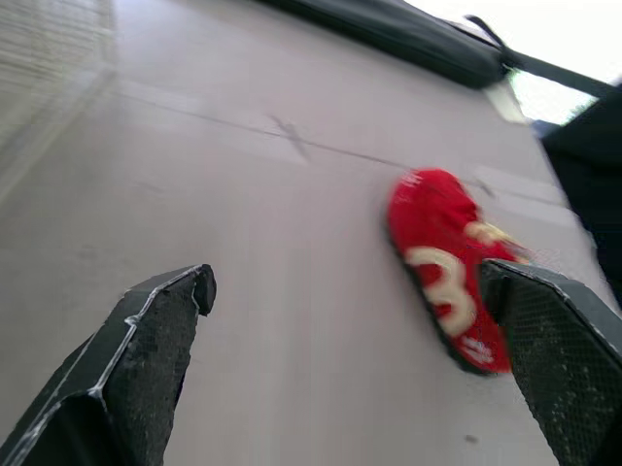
[request] Let me know whether the surface at (111,322) is farther from the camera than 10 centimeters. Answer yes or no.
[reply] No
[request] Could you estimate how far the surface at (262,350) is from the camera?
[reply] It's roughly 22.2 centimeters from the lens.
[request] checking depth order, the surface at (151,409) or the surface at (354,174) nearer the camera?
[reply] The surface at (151,409) is closest.
[request] For my depth test, please say which of the surface at (312,123) and the surface at (427,195) is the farther object.
[reply] The surface at (312,123) is deeper.
[request] How much distance separates the camera from the surface at (394,300)?
[reply] 26.7 centimeters or so.
[request] Can you estimate how far the surface at (312,123) is from the surface at (394,300)?
[reply] That's roughly 19.2 centimeters.
